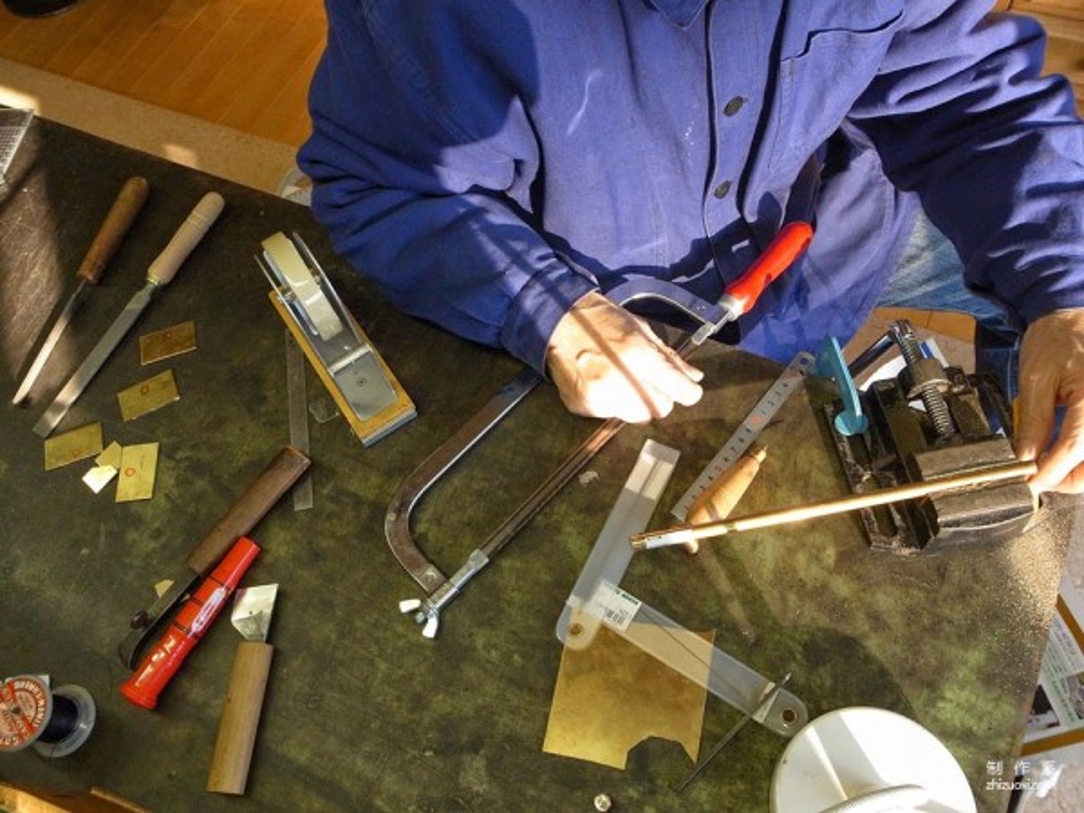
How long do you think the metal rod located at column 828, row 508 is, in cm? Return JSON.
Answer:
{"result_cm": 31.0}
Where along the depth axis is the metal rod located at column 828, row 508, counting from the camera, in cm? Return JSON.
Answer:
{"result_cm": 85.0}
